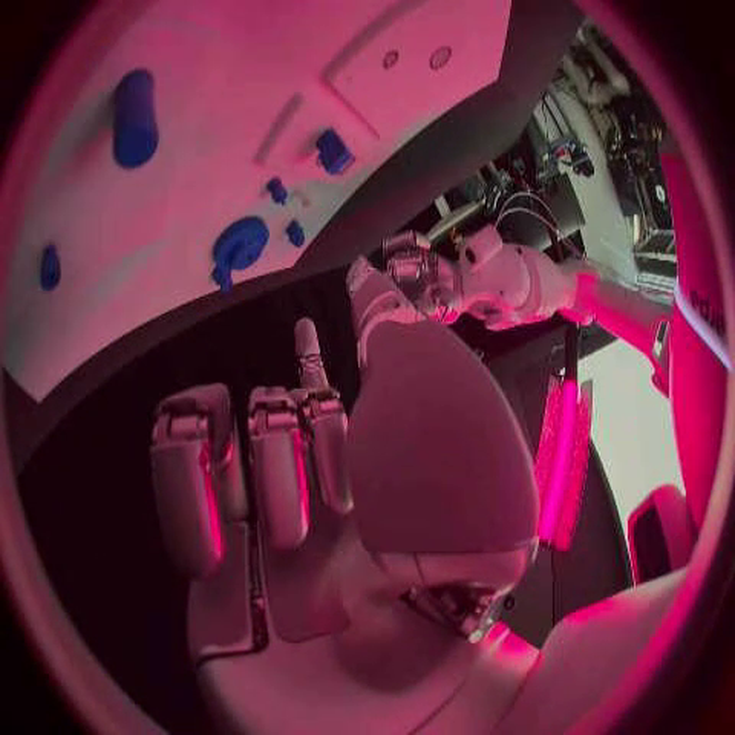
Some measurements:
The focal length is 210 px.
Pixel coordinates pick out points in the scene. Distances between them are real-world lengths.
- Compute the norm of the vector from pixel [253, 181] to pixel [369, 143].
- 121 mm.
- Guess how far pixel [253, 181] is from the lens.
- 130 mm.
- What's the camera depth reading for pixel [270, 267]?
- 294 mm.
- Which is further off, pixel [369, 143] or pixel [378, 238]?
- Pixel [378, 238].
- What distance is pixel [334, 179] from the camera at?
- 189 mm.
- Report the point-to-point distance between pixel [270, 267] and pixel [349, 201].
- 147 mm.
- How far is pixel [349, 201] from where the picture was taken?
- 272 mm.
